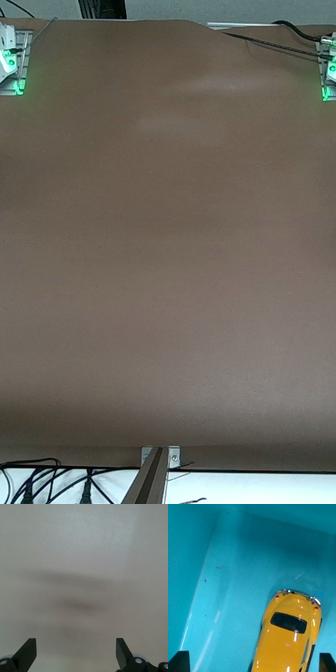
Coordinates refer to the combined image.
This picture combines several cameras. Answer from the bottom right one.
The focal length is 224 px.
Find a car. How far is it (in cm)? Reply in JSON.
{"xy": [284, 662], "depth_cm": 16.5}
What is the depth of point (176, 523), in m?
0.171
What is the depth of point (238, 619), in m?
0.206
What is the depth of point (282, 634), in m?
0.165
